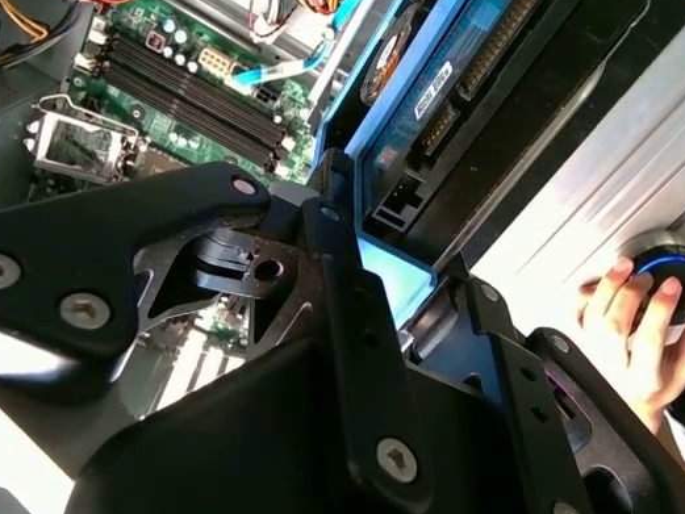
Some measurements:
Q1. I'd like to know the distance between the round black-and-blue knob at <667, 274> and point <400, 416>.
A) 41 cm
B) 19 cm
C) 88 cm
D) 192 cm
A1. A

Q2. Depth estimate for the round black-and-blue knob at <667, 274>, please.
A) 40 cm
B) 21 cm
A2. A

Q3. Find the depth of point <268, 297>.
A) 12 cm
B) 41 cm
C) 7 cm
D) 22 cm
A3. A

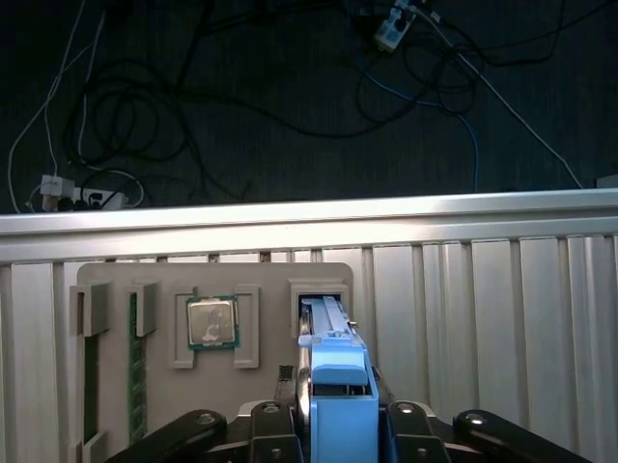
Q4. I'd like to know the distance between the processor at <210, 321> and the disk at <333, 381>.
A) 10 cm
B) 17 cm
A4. B

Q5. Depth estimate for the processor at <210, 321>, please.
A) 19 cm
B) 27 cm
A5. B

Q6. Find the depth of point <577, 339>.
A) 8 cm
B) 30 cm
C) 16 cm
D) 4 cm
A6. B

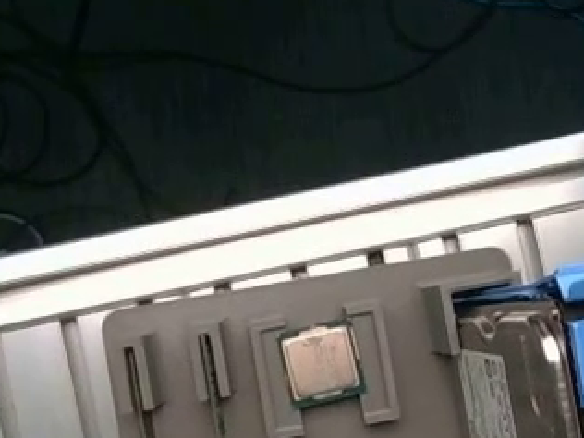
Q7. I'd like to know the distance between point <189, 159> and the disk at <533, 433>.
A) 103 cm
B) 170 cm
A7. A

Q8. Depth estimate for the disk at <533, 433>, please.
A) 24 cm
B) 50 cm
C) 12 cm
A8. A

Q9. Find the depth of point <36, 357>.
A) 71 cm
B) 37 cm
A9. B

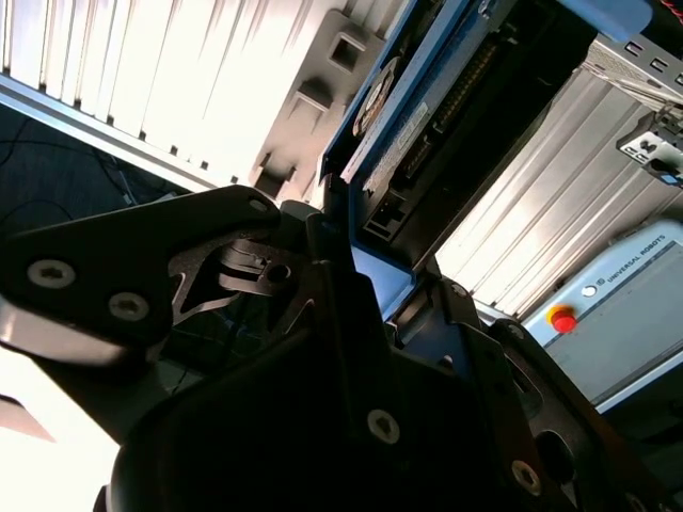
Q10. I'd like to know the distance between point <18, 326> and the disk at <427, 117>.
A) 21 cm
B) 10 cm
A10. B

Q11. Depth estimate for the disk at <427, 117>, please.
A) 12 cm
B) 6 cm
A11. A

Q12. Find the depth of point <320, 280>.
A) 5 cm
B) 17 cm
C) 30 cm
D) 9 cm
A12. D

